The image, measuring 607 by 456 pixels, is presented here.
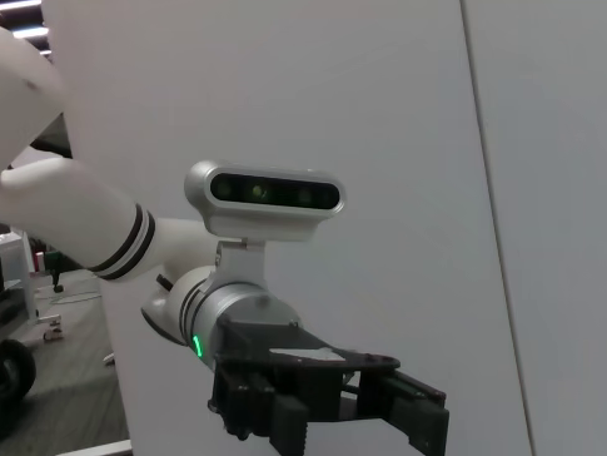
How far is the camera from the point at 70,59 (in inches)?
31.76

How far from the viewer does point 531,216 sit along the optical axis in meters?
0.864

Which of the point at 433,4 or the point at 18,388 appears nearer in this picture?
the point at 433,4

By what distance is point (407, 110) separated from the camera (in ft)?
2.746

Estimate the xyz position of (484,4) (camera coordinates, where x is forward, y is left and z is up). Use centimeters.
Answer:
(83.1, -19.8, 24.4)

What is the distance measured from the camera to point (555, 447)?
0.894 metres

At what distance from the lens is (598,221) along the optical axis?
868 mm

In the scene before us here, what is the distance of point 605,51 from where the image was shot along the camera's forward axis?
84.6 centimetres

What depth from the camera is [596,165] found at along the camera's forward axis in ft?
2.823

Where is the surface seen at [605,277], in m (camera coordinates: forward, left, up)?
(0.875, -0.350, -0.058)

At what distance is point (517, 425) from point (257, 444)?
1.008 ft

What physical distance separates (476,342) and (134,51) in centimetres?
49.9

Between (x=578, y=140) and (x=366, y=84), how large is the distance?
0.826 ft

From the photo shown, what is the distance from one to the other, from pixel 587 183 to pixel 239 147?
397 millimetres

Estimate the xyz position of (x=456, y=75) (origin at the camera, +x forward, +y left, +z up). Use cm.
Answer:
(83.6, -16.8, 16.8)

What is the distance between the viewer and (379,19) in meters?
0.823

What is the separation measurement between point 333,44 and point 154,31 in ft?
0.621

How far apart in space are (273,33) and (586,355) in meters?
0.515

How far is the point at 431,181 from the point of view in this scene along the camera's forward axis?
84.9 cm

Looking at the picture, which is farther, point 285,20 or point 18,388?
point 18,388

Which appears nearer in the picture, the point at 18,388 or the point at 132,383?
the point at 132,383
